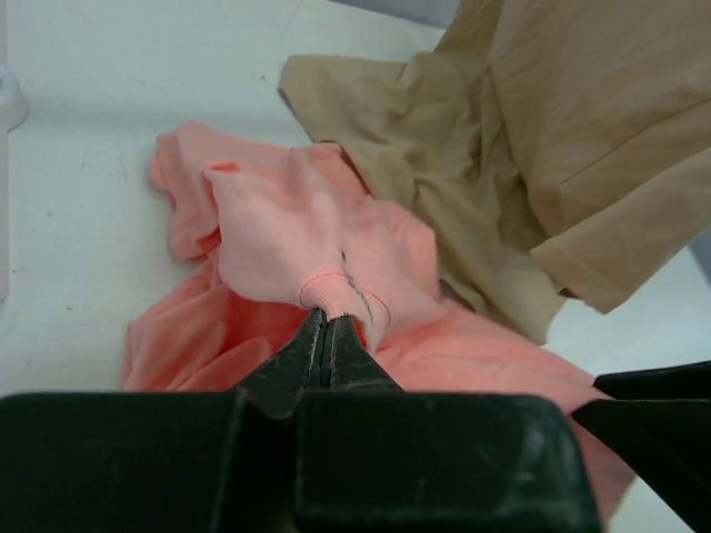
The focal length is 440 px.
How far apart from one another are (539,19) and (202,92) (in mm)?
351

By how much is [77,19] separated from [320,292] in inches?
17.93

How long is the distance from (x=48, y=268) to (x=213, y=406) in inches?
13.78

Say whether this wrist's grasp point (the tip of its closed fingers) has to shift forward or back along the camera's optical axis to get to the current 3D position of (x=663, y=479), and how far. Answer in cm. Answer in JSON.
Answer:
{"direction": "forward", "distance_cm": 7.0}

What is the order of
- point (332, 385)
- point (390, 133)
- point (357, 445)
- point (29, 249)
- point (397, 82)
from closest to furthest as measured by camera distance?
point (357, 445) < point (332, 385) < point (29, 249) < point (390, 133) < point (397, 82)

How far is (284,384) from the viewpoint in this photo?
8.4cm

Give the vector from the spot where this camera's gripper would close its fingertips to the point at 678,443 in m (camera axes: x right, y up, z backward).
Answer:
(0.168, -0.068, -0.062)

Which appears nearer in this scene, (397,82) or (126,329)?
(126,329)

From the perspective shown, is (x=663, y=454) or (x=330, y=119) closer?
(x=663, y=454)

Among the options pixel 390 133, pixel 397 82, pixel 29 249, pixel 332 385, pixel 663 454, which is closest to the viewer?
pixel 332 385

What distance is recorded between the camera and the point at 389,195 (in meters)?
0.431

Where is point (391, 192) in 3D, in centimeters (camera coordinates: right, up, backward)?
(4.4, 7.7, -43.3)

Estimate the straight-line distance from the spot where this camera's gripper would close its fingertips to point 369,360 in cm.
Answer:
5.3

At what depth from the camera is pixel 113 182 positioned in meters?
0.364

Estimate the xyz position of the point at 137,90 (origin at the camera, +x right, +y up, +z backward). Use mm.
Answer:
(-201, 173, -414)

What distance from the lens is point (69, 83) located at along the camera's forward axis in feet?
1.285

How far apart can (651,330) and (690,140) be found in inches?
12.35

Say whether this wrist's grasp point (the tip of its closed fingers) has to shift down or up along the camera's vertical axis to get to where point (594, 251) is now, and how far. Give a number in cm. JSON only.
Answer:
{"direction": "up", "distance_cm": 3.0}

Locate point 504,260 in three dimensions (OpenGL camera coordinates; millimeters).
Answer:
(173, 11, -478)

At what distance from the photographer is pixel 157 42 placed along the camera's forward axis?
0.449 m

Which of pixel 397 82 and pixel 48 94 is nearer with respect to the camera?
pixel 48 94

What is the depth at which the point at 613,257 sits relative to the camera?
0.297 metres

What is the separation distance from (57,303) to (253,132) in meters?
0.238

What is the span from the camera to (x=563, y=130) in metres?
0.382

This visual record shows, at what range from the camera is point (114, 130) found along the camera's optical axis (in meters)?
0.387

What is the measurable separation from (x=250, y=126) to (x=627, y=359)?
0.480 metres

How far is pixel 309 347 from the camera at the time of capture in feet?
0.350
